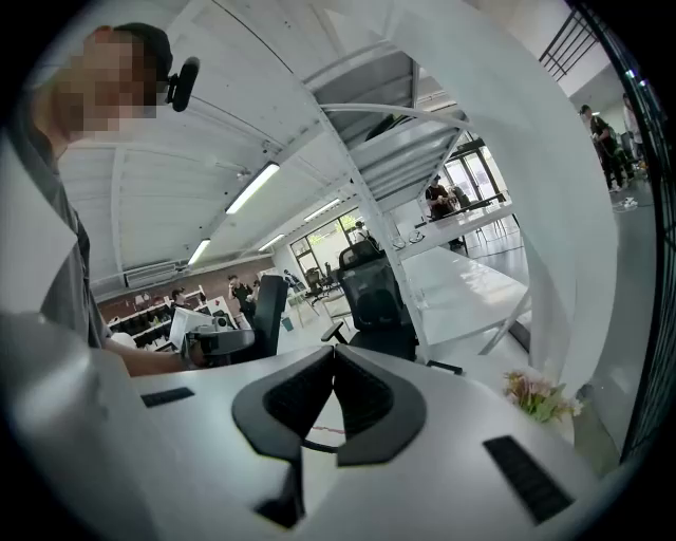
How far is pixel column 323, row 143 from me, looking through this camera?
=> 2266 millimetres
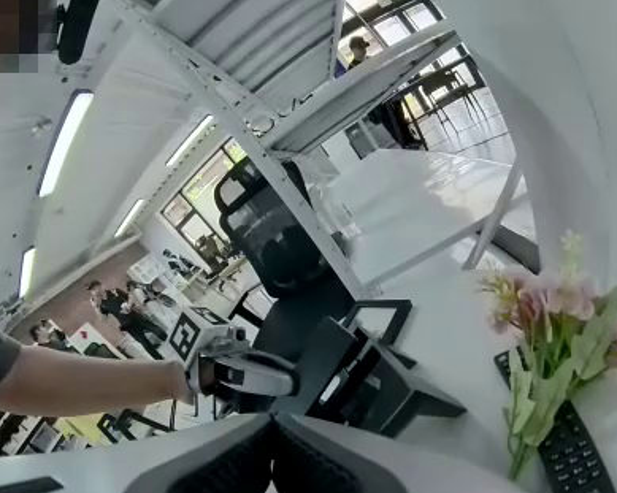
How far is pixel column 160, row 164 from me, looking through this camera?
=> 3737 millimetres
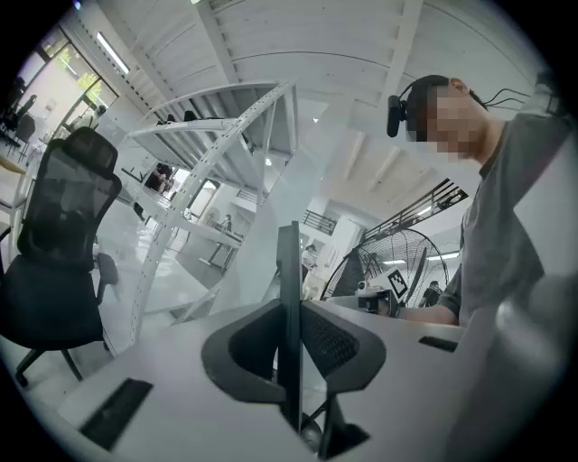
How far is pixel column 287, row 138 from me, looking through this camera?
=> 908 millimetres
